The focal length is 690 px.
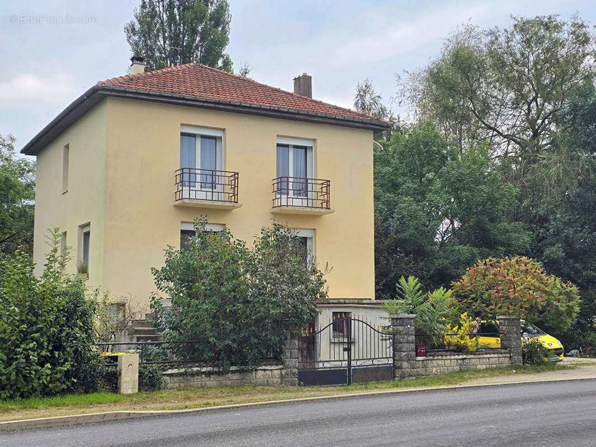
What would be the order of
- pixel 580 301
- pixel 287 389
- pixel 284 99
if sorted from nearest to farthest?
pixel 287 389 → pixel 580 301 → pixel 284 99

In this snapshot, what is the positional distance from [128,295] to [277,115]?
300 inches

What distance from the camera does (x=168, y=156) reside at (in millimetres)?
21312

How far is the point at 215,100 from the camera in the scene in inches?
848

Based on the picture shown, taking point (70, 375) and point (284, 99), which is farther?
point (284, 99)

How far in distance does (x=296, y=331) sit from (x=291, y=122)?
31.6 feet

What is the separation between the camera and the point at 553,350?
70.0 feet

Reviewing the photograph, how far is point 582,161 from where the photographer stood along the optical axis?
29016mm

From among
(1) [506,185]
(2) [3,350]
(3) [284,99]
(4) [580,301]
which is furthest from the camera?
(1) [506,185]

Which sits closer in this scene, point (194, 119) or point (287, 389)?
point (287, 389)

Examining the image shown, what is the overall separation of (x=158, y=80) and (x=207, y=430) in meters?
14.3

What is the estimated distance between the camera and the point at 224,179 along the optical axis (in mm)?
21875

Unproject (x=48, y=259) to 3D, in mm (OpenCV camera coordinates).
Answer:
(-5003, 724, 13836)

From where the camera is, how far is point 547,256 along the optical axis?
2978 centimetres

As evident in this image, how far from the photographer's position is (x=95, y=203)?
21.0 metres

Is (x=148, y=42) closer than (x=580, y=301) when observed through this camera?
No

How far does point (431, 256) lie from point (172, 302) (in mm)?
14962

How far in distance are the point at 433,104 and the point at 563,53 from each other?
6.65m

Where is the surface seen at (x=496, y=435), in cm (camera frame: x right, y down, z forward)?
(275, 294, 955)

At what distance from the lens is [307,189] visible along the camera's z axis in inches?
911

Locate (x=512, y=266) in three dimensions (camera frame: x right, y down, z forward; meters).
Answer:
(6.18, 1.23, 19.86)

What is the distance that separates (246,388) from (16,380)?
462cm

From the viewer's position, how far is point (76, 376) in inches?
526
